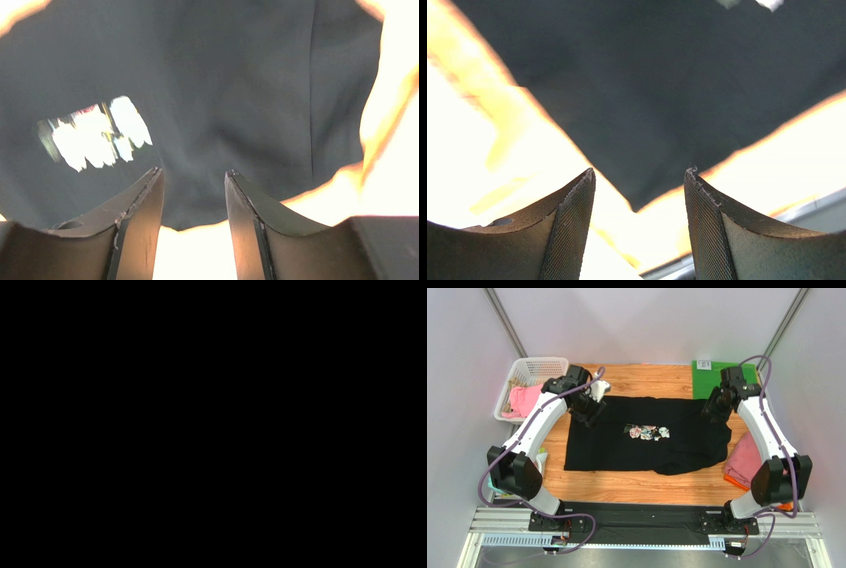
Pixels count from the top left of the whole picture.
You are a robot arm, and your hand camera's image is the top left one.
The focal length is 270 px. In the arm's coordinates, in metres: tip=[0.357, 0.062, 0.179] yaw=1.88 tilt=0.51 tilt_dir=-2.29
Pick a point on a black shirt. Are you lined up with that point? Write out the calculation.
Black shirt: at (231, 74)
Going straight down, the gripper lands at: (236, 94)
Gap right in the picture ≈ -0.008 m
Gap up in the picture ≈ 0.020 m
Picture right, in the arm's axes = (cos(yaw), sin(yaw)) = (cos(1.88), sin(1.88)) = (-0.304, 0.953)
Picture up, in the arm's axes = (-sin(yaw), cos(yaw)) = (-0.953, -0.304)
Move = gap right × picture right + gap up × picture up = -0.008 × (-0.304, 0.953) + 0.020 × (-0.953, -0.304) = (-0.017, -0.014) m
Goal = tip + move = (0.357, 0.062) + (-0.017, -0.014) = (0.340, 0.048) m
Length of the move = √((-0.017)² + (-0.014)²) = 0.022 m
Lined up (within 0.02 m)? 0.022 ≥ 0.02, so no
